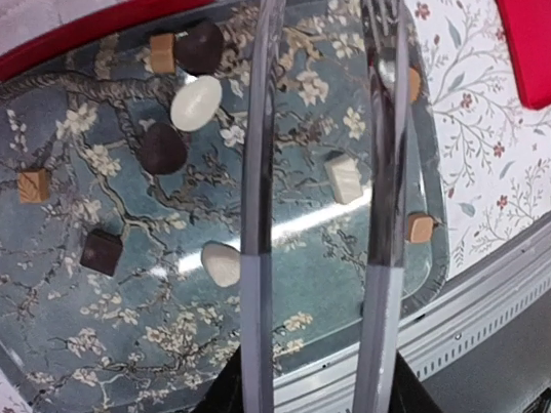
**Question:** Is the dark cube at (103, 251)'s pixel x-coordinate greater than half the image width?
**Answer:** no

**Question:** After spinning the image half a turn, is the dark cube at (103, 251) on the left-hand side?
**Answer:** no

